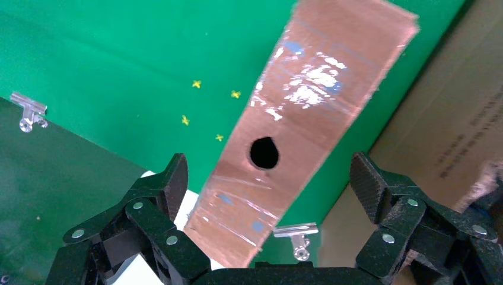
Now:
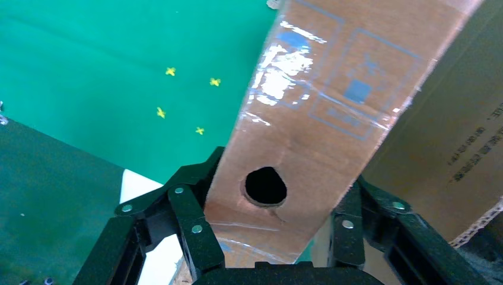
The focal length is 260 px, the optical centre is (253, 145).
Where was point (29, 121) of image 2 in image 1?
[67, 124]
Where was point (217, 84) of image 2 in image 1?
[237, 96]
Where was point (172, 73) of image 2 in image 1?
[198, 85]
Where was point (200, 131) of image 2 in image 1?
[220, 138]
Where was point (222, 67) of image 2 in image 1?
[242, 82]
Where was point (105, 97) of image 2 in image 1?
[137, 105]
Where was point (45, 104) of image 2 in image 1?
[83, 109]
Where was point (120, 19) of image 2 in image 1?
[157, 38]
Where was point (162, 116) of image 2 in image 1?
[186, 123]
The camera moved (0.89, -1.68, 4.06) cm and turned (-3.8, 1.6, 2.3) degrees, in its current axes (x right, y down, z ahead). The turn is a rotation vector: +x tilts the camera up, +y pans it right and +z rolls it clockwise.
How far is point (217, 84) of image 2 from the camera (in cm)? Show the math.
In image 1: (237, 96)
Lens distortion: small
Corrected for the turn = (237, 96) rotated by (3.8, -1.6, -2.3) degrees = (227, 79)
Disparity in x = 227 - 217 = 10 px
Pixels from centre = 227 - 253 = -26 px
Depth = (focal length × move right - pixels from centre × move ahead) / disparity = (260 × 0.89 - (-26) × 4.06) / 10 = (231.4 - (-105.56)) / 10 = 336.96 / 10 = 33.7 cm
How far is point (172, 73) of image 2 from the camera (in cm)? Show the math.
In image 1: (198, 85)
Lens distortion: small
Corrected for the turn = (198, 85) rotated by (3.8, -1.6, -2.3) degrees = (187, 69)
Disparity in x = 187 - 172 = 15 px
Pixels from centre = 187 - 253 = -66 px
Depth = (focal length × move right - pixels from centre × move ahead) / disparity = (260 × 0.89 - (-66) × 4.06) / 15 = (231.4 - (-267.96)) / 15 = 499.36 / 15 = 33.3 cm
